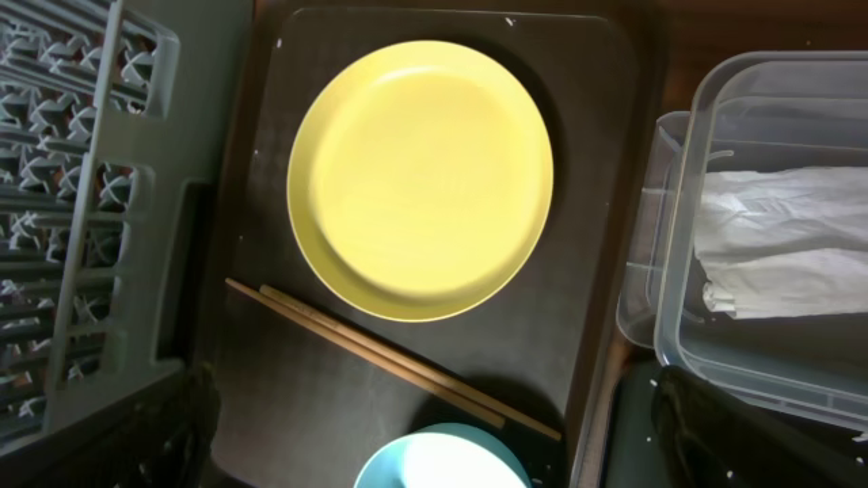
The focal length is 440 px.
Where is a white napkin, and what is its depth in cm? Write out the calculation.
Position in the image: (781, 221)
Edge pixels: (781, 172), (781, 316)
Size in pixels = 316 - 172 = 144 px
Physical size: about 7.7 cm
Distance = focal length * physical size / size in pixels = 440 * 7.7 / 144 = 23.5 cm
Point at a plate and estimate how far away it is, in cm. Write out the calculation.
Position in the image: (421, 176)
Edge pixels: (420, 41), (420, 320)
Size in pixels = 320 - 41 = 279 px
Physical size: about 18.8 cm
Distance = focal length * physical size / size in pixels = 440 * 18.8 / 279 = 29.6 cm
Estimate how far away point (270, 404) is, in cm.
34.4
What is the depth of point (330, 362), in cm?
32.9
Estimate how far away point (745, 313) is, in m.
0.229
